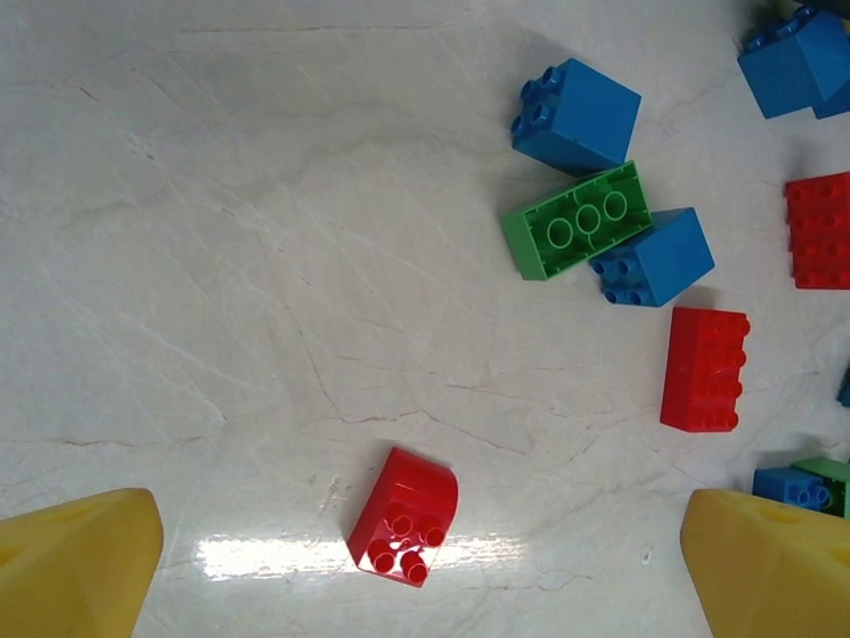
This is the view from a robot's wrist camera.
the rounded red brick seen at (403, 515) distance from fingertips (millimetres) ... 124
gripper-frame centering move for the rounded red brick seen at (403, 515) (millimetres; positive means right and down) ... [-6, 89]
